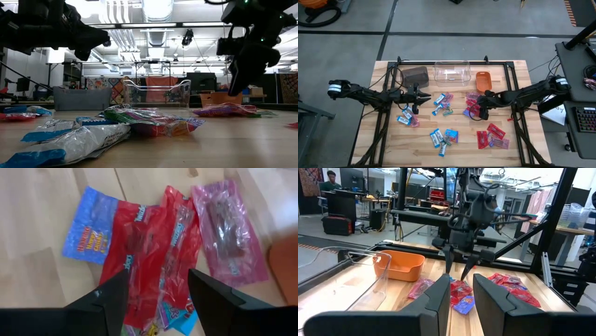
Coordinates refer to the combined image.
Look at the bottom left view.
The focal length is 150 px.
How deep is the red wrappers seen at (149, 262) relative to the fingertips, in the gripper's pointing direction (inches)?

1.0 in.

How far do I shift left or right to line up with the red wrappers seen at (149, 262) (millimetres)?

Left by 10 mm.

